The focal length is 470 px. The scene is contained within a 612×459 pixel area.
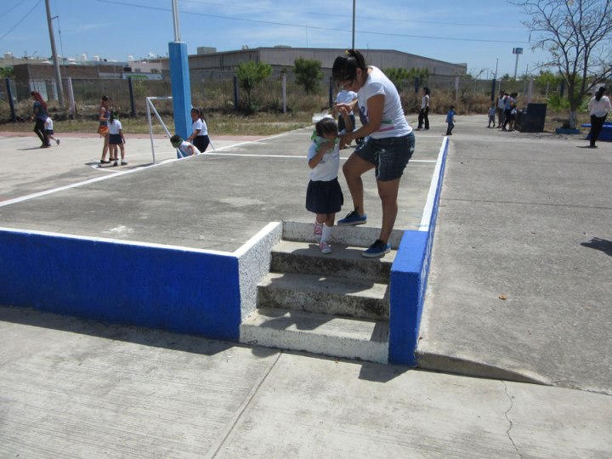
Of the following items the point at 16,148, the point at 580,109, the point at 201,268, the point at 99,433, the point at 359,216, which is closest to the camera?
the point at 99,433

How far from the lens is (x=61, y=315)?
4.25 m

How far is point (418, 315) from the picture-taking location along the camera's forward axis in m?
3.41

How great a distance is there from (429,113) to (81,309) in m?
25.9

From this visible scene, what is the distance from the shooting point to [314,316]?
3795mm

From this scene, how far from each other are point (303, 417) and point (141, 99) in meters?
28.0

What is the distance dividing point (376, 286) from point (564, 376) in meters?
1.48

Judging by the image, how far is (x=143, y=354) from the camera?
141 inches

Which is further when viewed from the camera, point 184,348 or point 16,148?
point 16,148

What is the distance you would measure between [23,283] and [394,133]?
3.56 meters

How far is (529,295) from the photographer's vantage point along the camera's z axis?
407 centimetres

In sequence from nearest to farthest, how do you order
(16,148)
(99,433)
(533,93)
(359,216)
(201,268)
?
(99,433) → (201,268) → (359,216) → (16,148) → (533,93)

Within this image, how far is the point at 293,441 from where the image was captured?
8.71 ft

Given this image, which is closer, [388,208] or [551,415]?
[551,415]

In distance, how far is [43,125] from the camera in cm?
1460

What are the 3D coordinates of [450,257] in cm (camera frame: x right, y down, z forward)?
(151, 29, 497)

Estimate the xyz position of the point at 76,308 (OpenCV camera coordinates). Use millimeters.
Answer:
(-2035, 696, 4188)

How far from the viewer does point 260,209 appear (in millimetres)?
5324

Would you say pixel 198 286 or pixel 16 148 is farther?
pixel 16 148

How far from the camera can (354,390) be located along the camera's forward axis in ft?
10.1

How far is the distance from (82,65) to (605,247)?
77.4m

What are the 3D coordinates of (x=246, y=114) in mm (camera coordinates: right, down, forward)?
(-3275, -6294, 25859)

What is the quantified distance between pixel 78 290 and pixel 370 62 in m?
56.2
